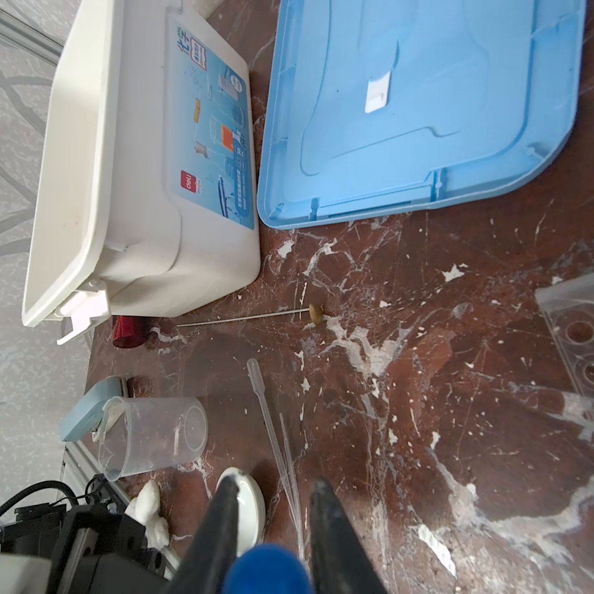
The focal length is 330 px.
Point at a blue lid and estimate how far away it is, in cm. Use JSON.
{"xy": [477, 63], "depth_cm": 21.9}
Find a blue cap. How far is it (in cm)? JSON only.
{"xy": [81, 419], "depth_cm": 53.7}
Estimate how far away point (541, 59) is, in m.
0.194
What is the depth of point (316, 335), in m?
0.292
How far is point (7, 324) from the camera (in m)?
0.673
